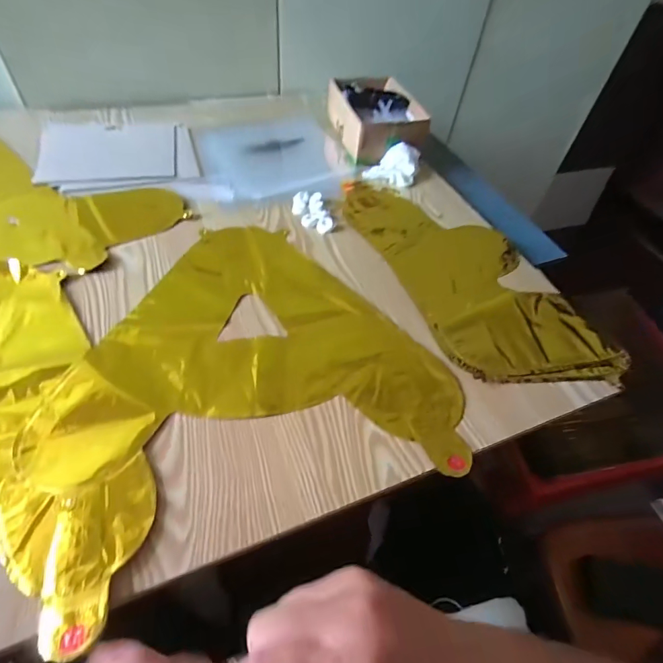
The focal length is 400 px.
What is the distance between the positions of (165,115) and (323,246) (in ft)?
1.450

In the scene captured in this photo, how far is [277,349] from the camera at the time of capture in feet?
1.416

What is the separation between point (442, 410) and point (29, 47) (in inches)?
34.82

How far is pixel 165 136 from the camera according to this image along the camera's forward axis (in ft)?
2.271

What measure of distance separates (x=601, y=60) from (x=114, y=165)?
53.51 inches

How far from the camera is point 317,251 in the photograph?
0.543 metres

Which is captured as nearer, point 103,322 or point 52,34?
point 103,322

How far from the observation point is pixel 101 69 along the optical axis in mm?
756

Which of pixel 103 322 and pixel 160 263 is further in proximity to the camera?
pixel 160 263

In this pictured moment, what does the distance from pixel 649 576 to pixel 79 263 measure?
95.4 centimetres

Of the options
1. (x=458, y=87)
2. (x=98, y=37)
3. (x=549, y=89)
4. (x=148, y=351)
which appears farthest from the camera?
(x=549, y=89)

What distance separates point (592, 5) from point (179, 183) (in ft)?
4.252

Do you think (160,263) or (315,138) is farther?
(315,138)

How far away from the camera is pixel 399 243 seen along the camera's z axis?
22.30 inches

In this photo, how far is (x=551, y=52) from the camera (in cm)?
123.8

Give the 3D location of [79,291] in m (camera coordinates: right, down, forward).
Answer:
(-0.289, -0.046, 0.461)

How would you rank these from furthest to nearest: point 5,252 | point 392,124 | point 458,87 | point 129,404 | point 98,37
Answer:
point 458,87
point 98,37
point 392,124
point 5,252
point 129,404

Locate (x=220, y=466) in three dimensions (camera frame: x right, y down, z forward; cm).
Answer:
(-9.6, 11.7, 34.8)

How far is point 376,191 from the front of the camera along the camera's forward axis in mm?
643

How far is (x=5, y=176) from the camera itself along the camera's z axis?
0.576 meters

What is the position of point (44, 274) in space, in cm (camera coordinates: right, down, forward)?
(-33.3, -6.6, 46.6)

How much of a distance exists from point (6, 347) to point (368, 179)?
0.540 m

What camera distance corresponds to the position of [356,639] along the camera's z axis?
6.14 inches
